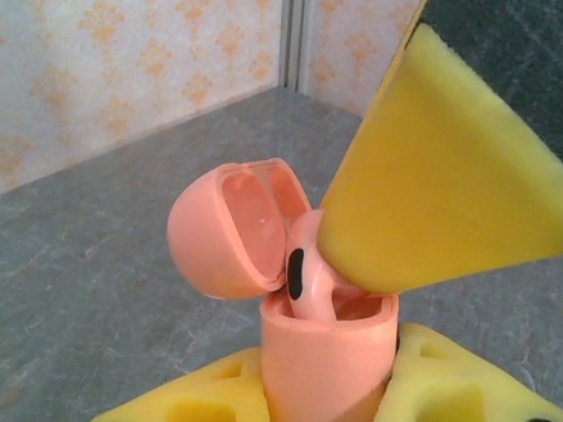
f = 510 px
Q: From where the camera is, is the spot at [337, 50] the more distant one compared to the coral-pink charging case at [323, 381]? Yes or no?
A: Yes.
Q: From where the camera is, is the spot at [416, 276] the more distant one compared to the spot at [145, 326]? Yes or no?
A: No.
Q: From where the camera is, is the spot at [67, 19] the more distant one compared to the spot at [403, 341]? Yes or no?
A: Yes.
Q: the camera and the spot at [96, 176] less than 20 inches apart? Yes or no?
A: No.
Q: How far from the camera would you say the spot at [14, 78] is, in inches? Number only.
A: 21.9
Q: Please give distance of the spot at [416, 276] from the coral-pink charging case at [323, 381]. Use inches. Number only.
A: 0.8
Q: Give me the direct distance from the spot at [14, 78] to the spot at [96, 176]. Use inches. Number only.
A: 5.4
